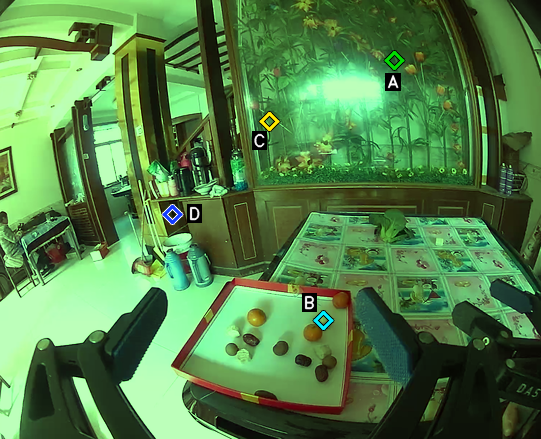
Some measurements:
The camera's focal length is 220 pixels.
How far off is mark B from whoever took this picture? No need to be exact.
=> It's about 0.4 metres away.
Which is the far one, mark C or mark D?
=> My answer is mark D.
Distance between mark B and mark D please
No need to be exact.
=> I'd say 2.1 metres.
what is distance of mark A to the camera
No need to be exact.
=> Around 1.1 metres.
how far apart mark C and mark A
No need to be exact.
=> Just about 1.1 metres.
